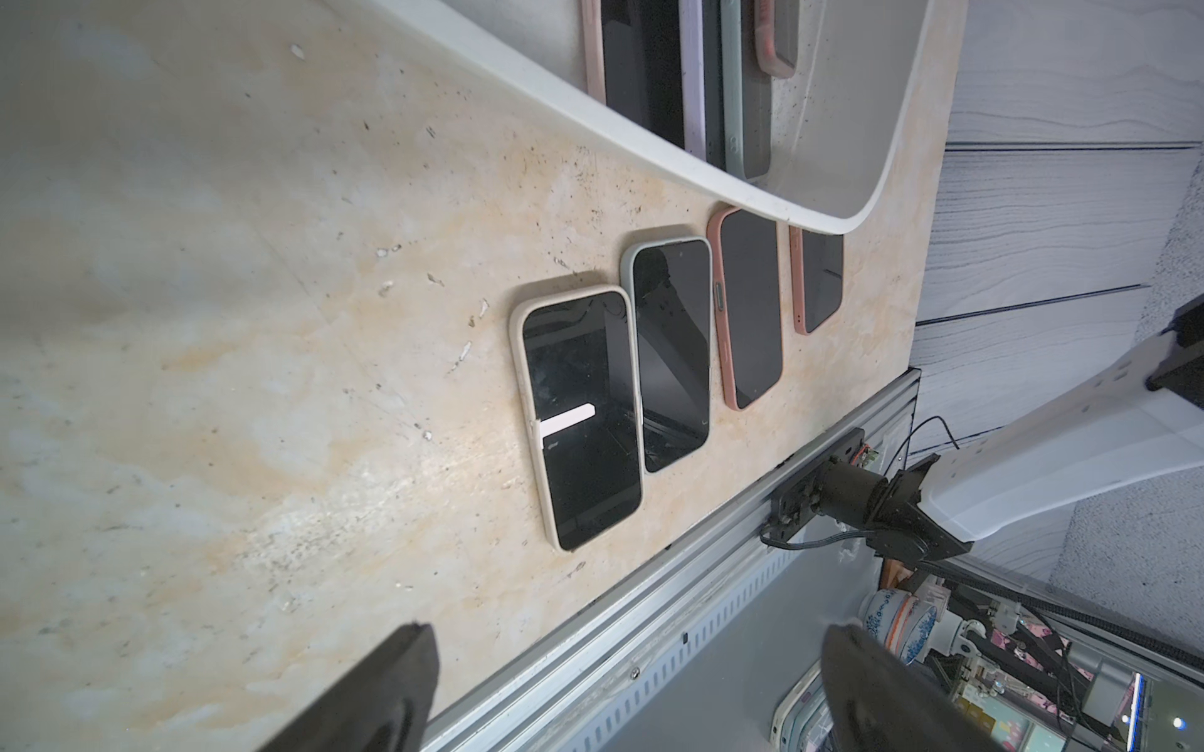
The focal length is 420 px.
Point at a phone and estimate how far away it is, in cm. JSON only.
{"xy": [570, 333], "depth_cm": 22.9}
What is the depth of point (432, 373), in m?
0.198
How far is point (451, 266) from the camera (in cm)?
19.2
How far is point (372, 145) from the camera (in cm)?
16.4
